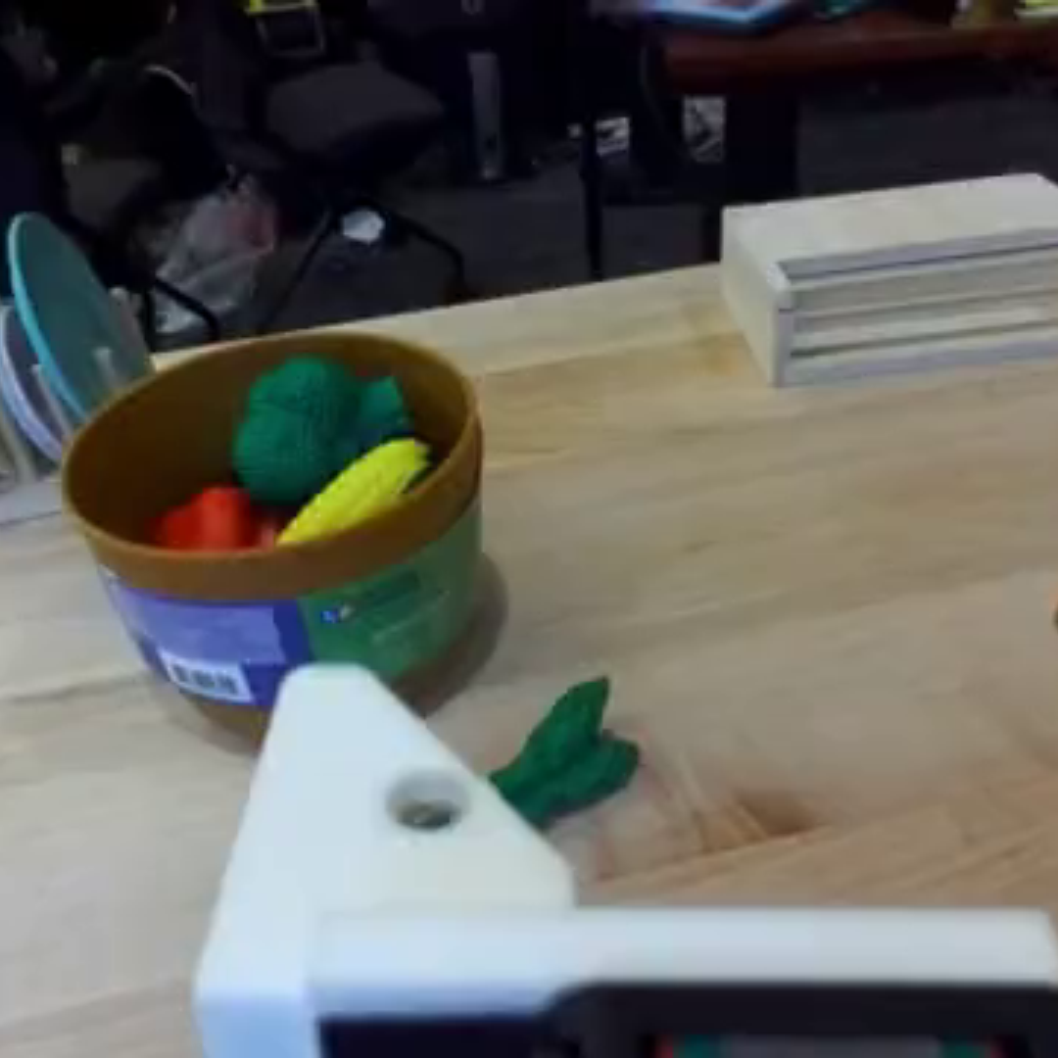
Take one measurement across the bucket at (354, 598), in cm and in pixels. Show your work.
Physical size ≈ 11.8 cm
Edges: (92, 549), (476, 491)
Apparent size = √((476 - 92)² + (549 - 491)²) = 388 px
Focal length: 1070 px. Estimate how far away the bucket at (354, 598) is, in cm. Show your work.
Distance = focal length · physical size / apparent size = 1070 · 11.8 / 388 = 32.5 cm
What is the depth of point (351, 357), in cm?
40.9
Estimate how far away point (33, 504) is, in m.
0.500
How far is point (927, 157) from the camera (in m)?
3.033
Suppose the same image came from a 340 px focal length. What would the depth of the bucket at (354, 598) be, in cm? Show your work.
Distance = focal length · physical size / apparent size = 340 · 11.8 / 388 = 10.3 cm
